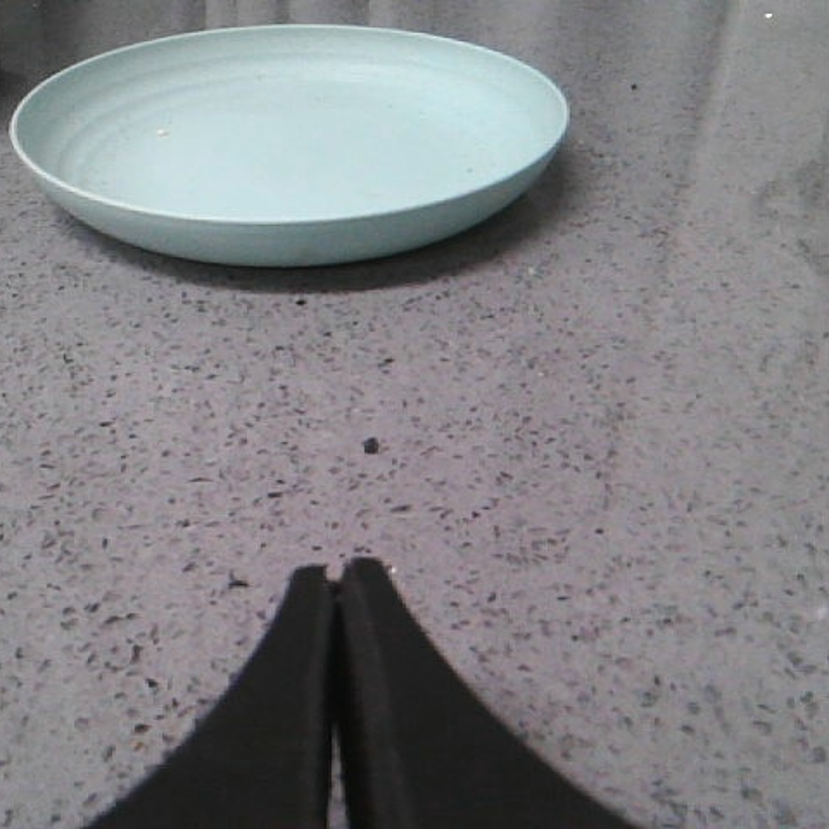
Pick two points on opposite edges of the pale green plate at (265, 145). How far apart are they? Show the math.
True size ≈ 17.8 cm
Opposite edges: (14, 145), (556, 145)
Size in the image = 556 - 14 = 542 px
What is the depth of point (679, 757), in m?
0.139
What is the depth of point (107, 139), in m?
0.334
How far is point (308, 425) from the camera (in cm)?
20.6
